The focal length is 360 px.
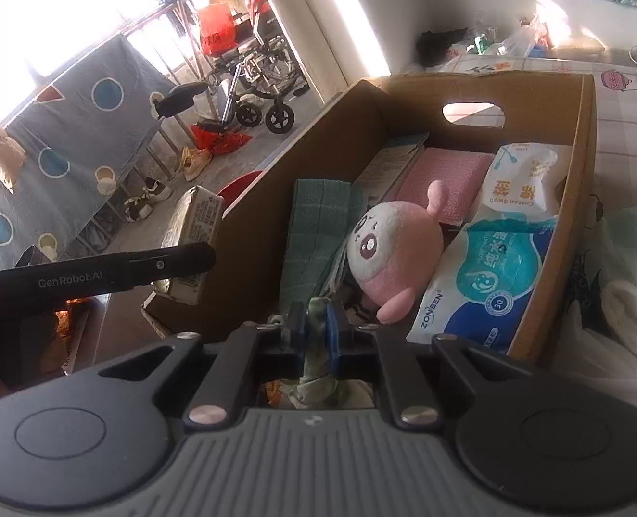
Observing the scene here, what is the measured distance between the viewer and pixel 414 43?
62.34 inches

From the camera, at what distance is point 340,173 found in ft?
1.357

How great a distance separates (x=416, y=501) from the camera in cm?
4.0

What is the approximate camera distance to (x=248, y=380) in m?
0.071

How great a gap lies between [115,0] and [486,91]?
259.0 centimetres

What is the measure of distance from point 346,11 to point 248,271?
1.526m

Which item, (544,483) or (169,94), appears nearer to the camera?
(544,483)

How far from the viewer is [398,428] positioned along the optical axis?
0.056m

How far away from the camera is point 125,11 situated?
1.781 m

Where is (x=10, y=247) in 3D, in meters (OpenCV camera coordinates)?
(-1.963, -0.013, 1.682)

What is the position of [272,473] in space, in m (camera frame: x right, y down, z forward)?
(-0.007, 0.031, 0.045)

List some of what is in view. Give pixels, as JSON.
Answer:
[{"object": "green patterned cloth", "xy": [316, 380]}, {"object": "blue wipes pack", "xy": [491, 279]}, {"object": "pink plush toy", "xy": [393, 255]}, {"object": "pink cloth", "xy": [443, 178]}, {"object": "cotton swab pack", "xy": [525, 178]}, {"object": "green towel", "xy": [316, 226]}]

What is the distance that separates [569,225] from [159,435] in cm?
24.7

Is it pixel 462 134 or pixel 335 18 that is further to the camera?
pixel 335 18

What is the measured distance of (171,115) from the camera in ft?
6.313

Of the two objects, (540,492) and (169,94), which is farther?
(169,94)

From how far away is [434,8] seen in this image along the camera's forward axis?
1565mm

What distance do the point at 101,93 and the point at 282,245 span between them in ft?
7.343
